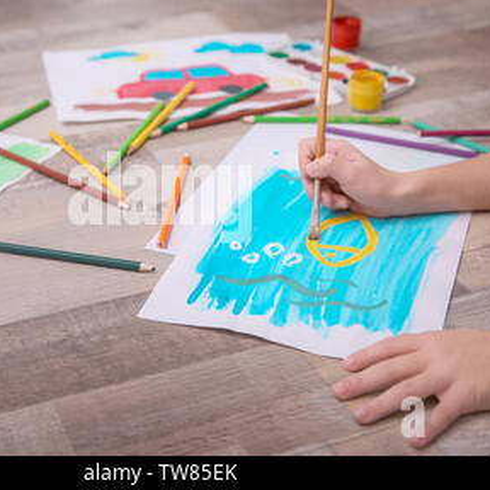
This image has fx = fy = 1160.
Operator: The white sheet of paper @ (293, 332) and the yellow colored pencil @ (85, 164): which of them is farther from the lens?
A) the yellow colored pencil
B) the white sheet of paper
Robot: A
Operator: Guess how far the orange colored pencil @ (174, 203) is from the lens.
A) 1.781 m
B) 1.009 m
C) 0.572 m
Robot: B
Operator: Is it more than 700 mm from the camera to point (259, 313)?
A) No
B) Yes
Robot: B
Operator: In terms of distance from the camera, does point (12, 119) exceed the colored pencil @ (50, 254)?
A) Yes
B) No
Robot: A
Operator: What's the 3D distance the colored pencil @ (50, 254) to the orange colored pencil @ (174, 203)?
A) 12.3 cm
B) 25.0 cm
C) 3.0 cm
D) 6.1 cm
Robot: A
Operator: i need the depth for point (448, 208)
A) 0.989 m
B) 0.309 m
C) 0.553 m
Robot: A
